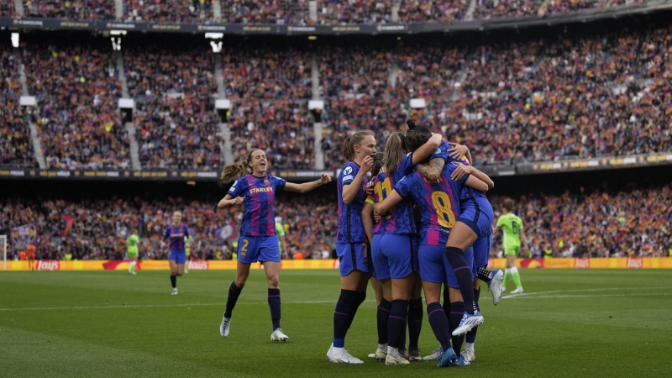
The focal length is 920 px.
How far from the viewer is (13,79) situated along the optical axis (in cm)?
5550

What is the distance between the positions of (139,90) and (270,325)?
4427 centimetres

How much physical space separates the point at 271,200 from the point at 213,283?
63.2ft

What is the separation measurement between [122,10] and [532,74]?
26.0 meters

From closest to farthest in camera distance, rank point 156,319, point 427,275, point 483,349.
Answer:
point 427,275 < point 483,349 < point 156,319

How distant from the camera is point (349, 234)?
10.4m

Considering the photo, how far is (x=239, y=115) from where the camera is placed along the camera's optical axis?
56812mm

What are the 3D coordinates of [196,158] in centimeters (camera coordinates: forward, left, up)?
(5531, 839, 185)

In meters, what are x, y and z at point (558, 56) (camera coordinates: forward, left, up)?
(55.72, -13.50, 8.04)

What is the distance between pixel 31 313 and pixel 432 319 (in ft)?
36.9

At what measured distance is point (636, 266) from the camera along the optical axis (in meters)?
45.4

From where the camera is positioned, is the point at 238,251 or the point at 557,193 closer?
the point at 238,251

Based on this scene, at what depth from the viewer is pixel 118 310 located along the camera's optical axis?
19.1m

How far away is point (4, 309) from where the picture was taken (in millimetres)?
19328

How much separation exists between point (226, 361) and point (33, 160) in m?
45.8

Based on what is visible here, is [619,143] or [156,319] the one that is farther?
[619,143]

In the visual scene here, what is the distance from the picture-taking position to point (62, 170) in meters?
52.6

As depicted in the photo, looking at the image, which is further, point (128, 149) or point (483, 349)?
point (128, 149)

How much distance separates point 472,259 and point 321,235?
44997mm

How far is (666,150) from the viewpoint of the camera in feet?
157

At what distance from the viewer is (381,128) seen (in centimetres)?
5669

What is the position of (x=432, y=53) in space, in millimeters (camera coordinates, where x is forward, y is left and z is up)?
(59969, -6290, 8872)

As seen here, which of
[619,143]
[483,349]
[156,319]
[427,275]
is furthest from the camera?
[619,143]
